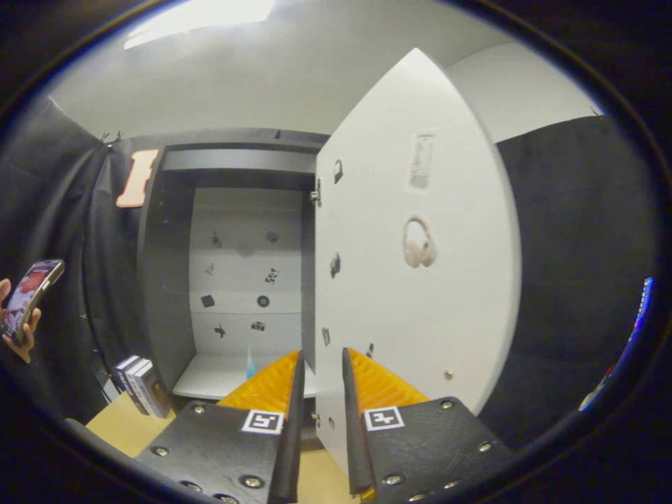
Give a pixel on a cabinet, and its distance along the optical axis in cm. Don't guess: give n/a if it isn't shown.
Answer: (234, 266), 68.4 centimeters
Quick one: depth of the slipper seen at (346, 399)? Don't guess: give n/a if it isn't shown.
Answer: n/a
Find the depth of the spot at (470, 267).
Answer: 14.8 centimeters
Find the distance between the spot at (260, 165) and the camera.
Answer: 47.2 centimeters
